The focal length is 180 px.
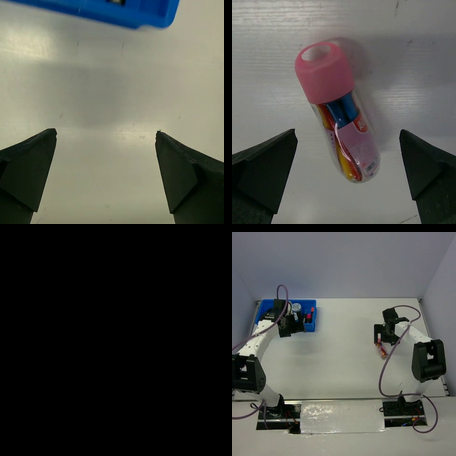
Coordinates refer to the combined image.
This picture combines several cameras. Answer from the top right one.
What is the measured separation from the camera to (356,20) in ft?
0.499

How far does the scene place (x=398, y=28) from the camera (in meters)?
0.152

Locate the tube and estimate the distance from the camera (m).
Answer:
(338,112), 0.154 m

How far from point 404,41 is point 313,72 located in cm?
8.5

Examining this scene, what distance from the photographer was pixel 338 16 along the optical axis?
0.152m

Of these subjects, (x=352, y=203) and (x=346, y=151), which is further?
(x=352, y=203)

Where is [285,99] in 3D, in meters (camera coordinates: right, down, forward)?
(-0.062, -0.013, 0.197)

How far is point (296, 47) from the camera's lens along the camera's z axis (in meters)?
0.168

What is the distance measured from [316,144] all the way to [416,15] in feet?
0.556

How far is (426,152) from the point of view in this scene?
3.64 inches

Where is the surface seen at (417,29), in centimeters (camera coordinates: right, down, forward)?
(6.2, -7.0, 15.0)

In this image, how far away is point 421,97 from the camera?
181mm

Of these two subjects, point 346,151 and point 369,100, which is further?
point 369,100

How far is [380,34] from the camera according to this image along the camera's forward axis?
0.156 meters

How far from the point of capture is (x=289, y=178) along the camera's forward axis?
26.0 cm

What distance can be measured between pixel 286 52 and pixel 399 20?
0.341 ft
